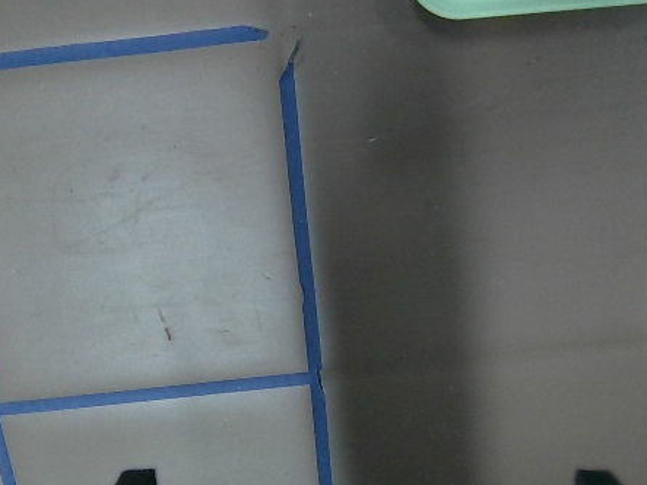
From the viewpoint of this photo, point (434, 211) is 474 mm away.
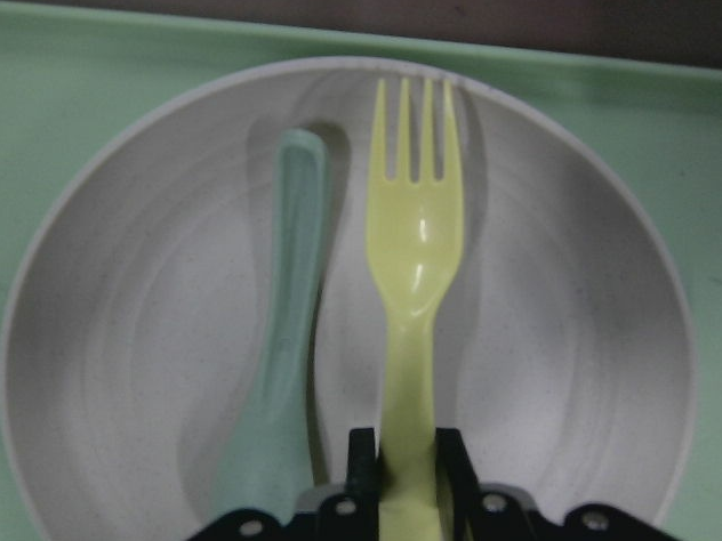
From the viewpoint of this photo, point (438, 170) is 160 mm away.
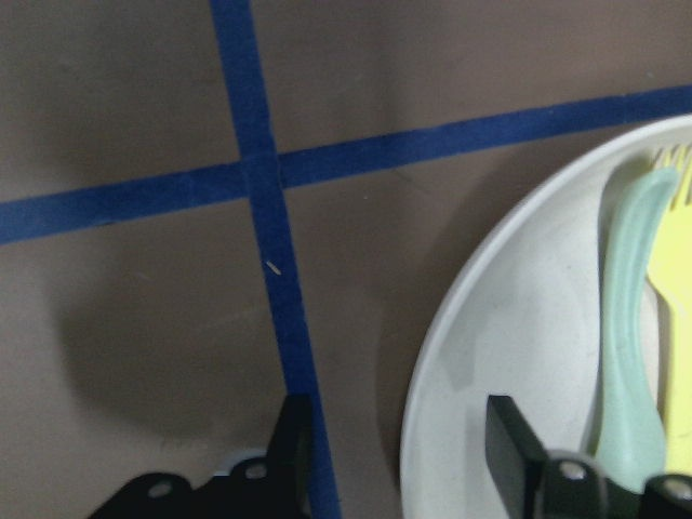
From the viewpoint of this photo, point (626, 324) is 192 mm away.
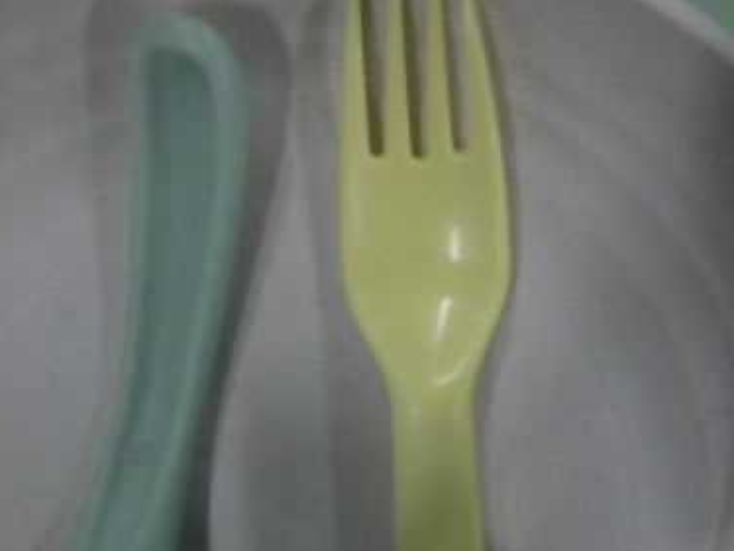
From the viewpoint of this photo, point (581, 138) is 137 mm away.
